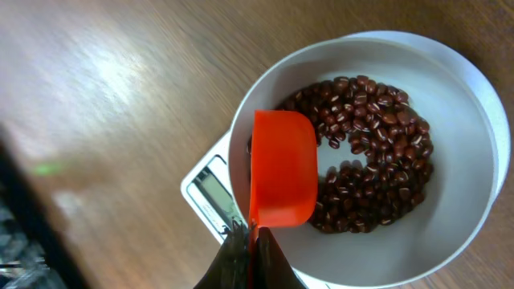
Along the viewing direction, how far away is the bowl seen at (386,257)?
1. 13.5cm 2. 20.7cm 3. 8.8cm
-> 1.
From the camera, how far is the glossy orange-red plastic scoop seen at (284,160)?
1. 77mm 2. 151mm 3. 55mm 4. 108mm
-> 4.
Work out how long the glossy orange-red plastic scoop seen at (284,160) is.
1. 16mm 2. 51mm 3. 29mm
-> 2.
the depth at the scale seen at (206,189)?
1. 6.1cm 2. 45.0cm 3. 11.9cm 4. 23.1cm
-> 4.
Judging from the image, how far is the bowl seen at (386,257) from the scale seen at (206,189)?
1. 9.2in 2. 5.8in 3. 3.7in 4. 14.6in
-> 2.
